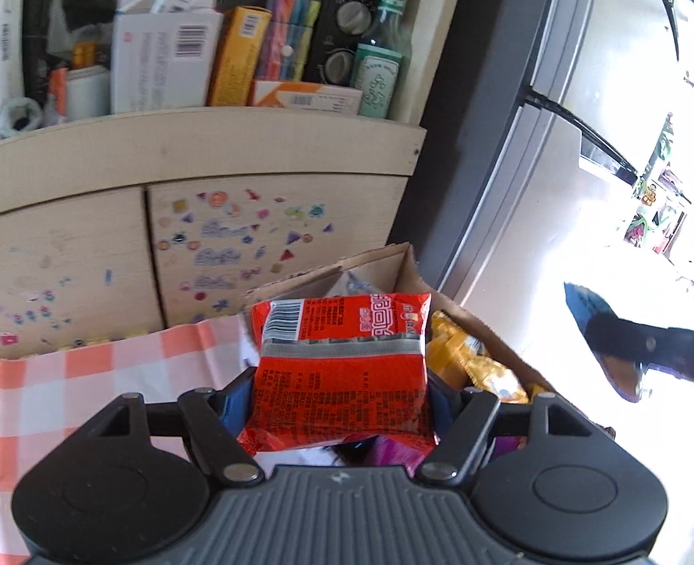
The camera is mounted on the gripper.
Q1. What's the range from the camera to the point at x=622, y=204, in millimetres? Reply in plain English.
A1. The range from the camera to the point at x=622, y=204 is 548 millimeters.

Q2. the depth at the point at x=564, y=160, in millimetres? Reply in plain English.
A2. By my estimate, the point at x=564, y=160 is 301 millimeters from the camera.

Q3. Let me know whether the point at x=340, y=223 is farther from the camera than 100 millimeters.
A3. Yep.

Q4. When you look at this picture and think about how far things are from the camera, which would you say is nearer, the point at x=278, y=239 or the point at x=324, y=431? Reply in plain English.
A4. The nearer to the camera, of the point at x=278, y=239 and the point at x=324, y=431, is the point at x=324, y=431.

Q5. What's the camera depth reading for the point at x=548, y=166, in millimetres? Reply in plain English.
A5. Measured from the camera, the point at x=548, y=166 is 295 millimeters away.

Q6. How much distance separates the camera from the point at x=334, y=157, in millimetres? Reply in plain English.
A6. From where the picture was taken, the point at x=334, y=157 is about 297 millimeters away.

